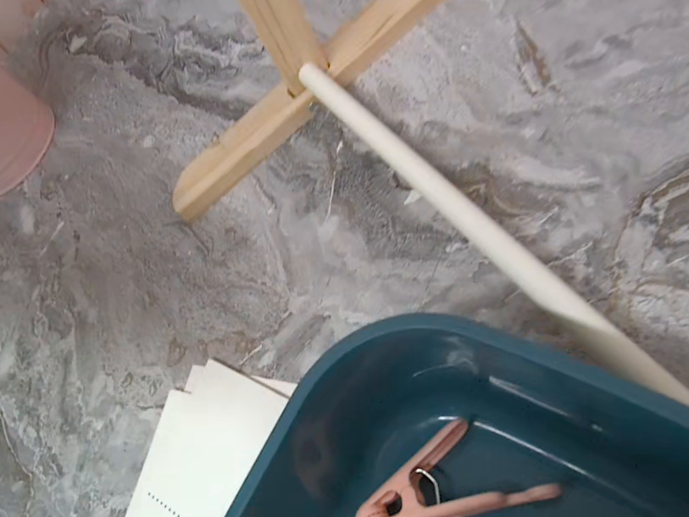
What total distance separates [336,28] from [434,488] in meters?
0.290

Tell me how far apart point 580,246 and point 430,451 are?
0.364 ft

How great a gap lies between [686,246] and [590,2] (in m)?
0.148

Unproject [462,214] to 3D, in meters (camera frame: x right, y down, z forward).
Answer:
(0.054, -0.018, 0.264)

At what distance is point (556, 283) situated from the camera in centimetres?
23.1

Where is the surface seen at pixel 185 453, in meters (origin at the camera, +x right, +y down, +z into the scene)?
(-0.084, 0.096, 0.291)

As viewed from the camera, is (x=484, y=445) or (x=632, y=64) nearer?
(x=484, y=445)

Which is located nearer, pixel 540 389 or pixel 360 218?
pixel 540 389

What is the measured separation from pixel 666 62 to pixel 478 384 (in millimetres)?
185

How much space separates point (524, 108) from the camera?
30.7cm

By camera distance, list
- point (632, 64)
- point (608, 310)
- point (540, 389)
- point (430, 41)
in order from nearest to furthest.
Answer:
point (540, 389) → point (608, 310) → point (632, 64) → point (430, 41)

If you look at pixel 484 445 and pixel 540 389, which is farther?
pixel 484 445

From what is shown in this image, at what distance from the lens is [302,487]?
0.212 m

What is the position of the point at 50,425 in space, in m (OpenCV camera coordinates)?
(-0.179, 0.095, 0.337)

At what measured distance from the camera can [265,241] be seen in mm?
336

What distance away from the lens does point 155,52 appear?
0.475 metres

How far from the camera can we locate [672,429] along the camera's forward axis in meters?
0.159

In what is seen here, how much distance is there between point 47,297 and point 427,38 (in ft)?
0.989

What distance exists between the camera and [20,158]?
46.1 cm

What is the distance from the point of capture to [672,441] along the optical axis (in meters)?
0.167

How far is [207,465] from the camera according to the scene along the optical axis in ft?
0.929

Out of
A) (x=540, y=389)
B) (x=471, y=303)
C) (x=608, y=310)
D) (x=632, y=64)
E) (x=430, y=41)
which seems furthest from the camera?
(x=430, y=41)

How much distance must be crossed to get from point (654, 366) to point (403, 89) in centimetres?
20.6
